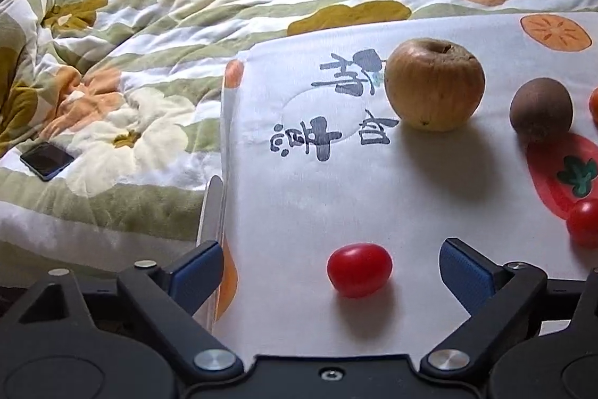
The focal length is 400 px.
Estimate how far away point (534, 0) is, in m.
0.790
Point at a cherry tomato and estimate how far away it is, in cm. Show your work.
Location: (359, 269)
Endpoints: (355, 243), (364, 297)
Apparent size = √((364 − 355)² + (297 − 243)²) = 55 px
Physical size ≈ 3.0 cm
Distance = focal length × physical size ÷ apparent size = 400 × 3.0 ÷ 55 = 21.8 cm
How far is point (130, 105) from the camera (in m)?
0.731
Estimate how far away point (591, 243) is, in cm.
20.2
